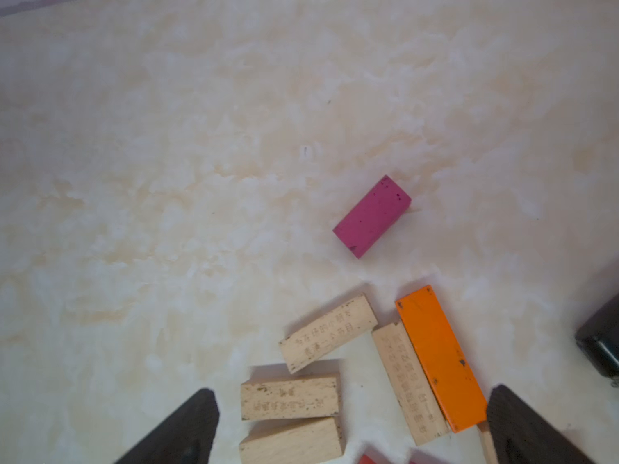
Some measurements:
Prompt: Of the orange block at <440, 354> and the magenta block at <385, 202>, which is closer to the fingertips on the gripper?
Response: The orange block

Prompt: In the picture, is the orange block at <440, 354> further left or further right than the plain block at <306, 396>?
Response: Right

Prompt: Would the fingertips go beyond being level with the plain block at <306, 396> if the gripper moved 3.2 centimeters the way it points?
Response: No

